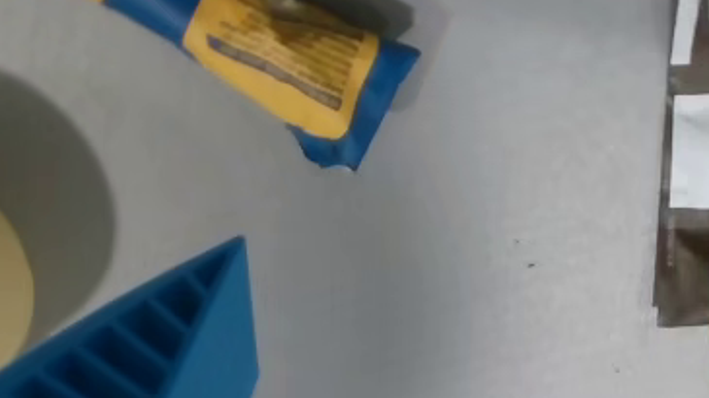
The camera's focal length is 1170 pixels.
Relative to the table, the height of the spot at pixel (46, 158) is 0.0 cm.
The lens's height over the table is 32.9 cm.
